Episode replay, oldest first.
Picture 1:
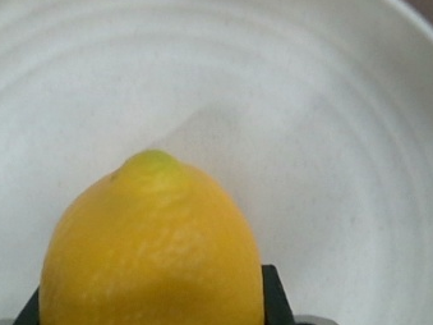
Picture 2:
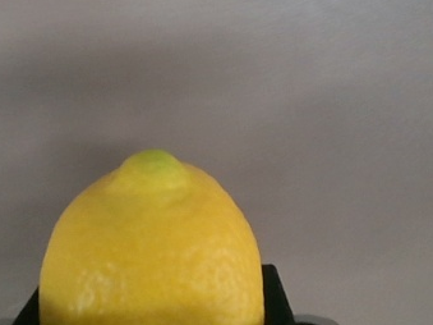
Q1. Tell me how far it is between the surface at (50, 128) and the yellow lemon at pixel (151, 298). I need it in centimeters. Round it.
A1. 14 cm

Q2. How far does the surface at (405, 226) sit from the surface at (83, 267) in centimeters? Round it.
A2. 18 cm

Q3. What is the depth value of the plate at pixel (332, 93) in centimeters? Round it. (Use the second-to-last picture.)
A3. 16 cm

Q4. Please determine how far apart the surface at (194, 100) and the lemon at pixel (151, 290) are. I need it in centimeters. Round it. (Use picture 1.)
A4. 7 cm

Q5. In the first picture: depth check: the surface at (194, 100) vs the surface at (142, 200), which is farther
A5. the surface at (194, 100)

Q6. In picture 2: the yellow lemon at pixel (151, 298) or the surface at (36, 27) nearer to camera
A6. the yellow lemon at pixel (151, 298)

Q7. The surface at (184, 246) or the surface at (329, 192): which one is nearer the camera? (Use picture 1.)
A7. the surface at (184, 246)

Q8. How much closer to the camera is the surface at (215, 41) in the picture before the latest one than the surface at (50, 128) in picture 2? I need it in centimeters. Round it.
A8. 8 cm

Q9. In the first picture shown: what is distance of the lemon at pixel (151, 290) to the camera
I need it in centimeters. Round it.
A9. 11 cm

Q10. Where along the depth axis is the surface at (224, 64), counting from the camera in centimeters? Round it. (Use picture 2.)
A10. 22 cm

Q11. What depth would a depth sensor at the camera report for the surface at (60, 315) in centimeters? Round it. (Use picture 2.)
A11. 12 cm

